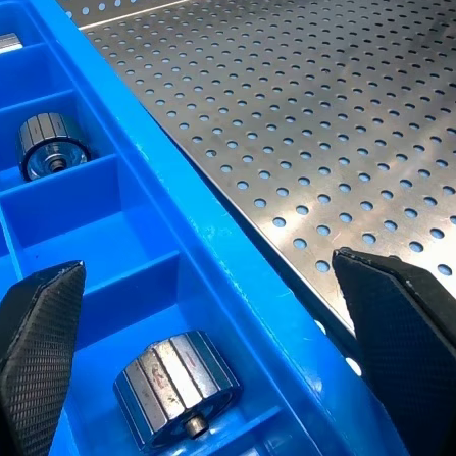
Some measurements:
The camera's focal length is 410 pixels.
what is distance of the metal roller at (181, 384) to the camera 10.8 cm
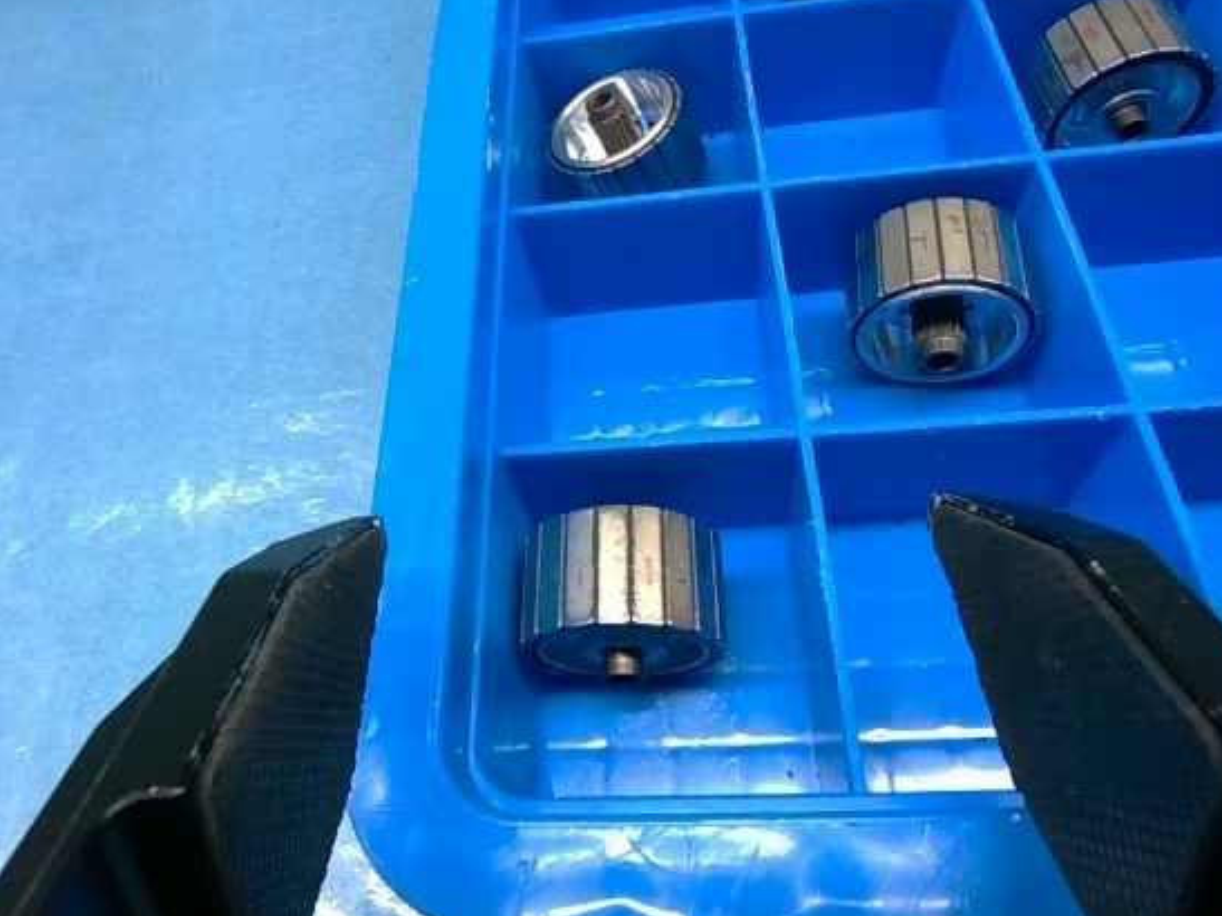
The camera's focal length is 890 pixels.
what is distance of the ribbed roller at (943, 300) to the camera 16.0 cm
